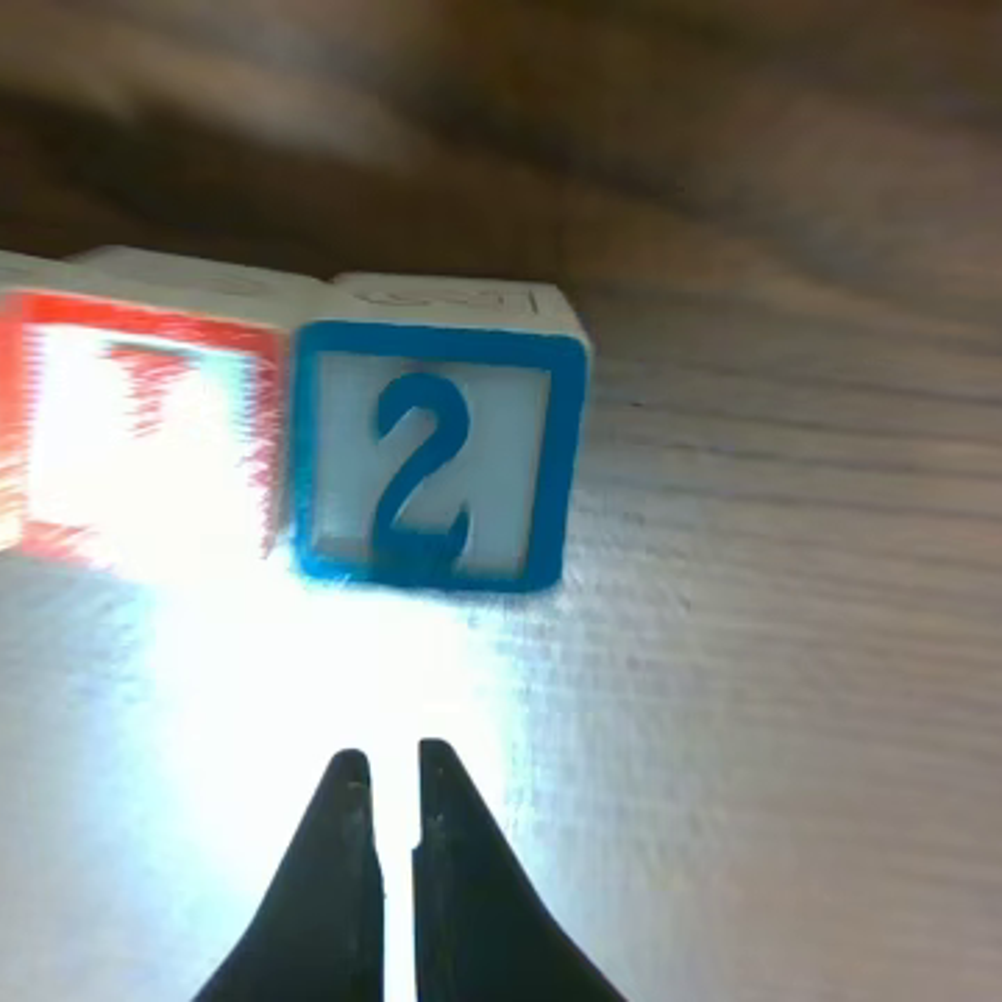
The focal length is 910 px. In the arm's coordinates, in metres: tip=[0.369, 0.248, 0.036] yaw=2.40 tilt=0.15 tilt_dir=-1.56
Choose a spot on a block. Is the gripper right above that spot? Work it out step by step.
Block: pixel (443, 360)
Where the gripper would land: (399, 641)
Gap right in the image ≈ 0.006 m
Gap up in the image ≈ 0.048 m
Image right, in the arm's axes = (cos(yaw), sin(yaw)) = (cos(2.40), sin(2.40)) = (-0.737, 0.675)
Image up, in the arm's axes = (-sin(yaw), cos(yaw)) = (-0.675, -0.737)
Move = gap right × image right + gap up × image up = 0.006 × (-0.737, 0.675) + 0.048 × (-0.675, -0.737) = (-0.037, -0.031) m
Goal = tip + move = (0.369, 0.248) + (-0.037, -0.031) = (0.332, 0.217) m
Length of the move = √((-0.037)² + (-0.031)²) = 0.048 m
Lined up (within 0.02 m)? 0.048 ≥ 0.02, so no
